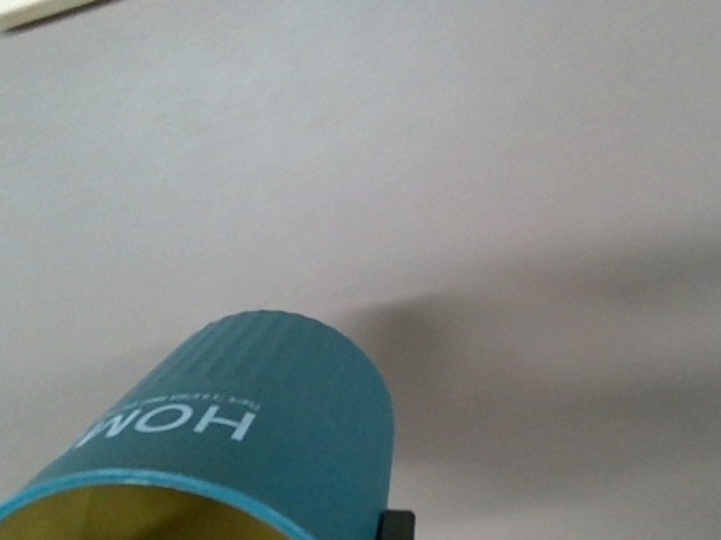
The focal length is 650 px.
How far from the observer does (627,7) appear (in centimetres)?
26.1

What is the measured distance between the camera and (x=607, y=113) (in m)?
0.27

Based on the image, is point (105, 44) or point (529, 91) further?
point (105, 44)

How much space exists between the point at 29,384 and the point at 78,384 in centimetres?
2.5

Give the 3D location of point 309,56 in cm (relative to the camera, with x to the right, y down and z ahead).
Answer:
(-2.1, -9.0, 28.4)

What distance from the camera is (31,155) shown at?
310 mm

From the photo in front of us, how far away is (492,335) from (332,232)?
8.5 centimetres

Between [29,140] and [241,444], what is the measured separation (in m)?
0.24

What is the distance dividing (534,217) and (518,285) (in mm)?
30

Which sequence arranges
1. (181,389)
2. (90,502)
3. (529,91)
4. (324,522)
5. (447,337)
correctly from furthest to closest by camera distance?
(447,337), (529,91), (90,502), (181,389), (324,522)

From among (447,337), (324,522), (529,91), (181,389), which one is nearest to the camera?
(324,522)

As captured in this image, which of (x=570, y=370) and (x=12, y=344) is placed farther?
(x=12, y=344)

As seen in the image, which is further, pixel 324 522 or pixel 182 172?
pixel 182 172

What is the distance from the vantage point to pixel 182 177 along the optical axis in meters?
0.30

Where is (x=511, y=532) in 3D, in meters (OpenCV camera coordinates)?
(0.073, 0.127, 0.303)

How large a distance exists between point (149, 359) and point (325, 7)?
17.8cm

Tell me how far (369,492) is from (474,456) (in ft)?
0.56

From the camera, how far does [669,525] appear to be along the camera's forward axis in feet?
0.95

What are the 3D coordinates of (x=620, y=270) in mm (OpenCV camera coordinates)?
(114, 0, 277)

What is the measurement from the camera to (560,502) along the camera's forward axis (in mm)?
297

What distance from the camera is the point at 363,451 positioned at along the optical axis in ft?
0.49

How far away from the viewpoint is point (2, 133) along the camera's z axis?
311 mm

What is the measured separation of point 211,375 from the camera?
145 millimetres
